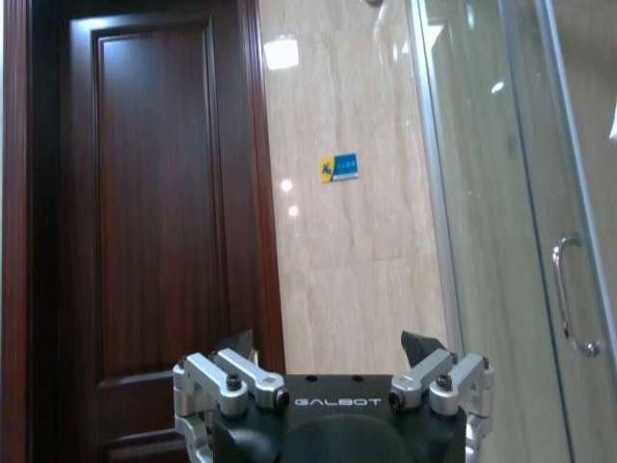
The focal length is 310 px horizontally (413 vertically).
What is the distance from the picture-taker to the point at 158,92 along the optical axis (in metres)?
1.151

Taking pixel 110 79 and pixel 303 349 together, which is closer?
pixel 303 349

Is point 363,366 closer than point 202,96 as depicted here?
Yes

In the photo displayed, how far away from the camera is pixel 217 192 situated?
3.635 ft

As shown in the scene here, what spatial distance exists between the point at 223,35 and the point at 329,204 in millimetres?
635

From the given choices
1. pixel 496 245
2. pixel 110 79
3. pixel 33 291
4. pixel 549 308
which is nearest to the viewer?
pixel 549 308

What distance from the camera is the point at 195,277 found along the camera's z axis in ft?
3.529

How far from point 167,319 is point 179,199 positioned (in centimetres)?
31.5

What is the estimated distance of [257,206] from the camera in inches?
38.95

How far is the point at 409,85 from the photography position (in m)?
1.078

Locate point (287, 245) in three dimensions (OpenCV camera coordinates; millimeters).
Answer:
(-70, 25, 999)

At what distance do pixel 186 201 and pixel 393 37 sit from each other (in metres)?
0.847

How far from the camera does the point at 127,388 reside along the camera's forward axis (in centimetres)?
102.6

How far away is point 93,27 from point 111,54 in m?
0.112

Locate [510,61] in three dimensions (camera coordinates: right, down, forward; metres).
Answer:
(0.437, -0.283, 0.675)

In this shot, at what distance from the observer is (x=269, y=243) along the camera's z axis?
976mm

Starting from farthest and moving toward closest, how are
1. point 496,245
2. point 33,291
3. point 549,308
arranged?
1. point 33,291
2. point 496,245
3. point 549,308

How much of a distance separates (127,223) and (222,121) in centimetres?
42.6

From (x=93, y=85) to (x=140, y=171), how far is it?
312 mm

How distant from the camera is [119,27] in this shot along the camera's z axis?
118.0 centimetres

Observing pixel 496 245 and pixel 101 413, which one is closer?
pixel 496 245

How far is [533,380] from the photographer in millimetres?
675

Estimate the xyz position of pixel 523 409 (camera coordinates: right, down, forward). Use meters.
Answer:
(0.492, 0.300, 0.708)
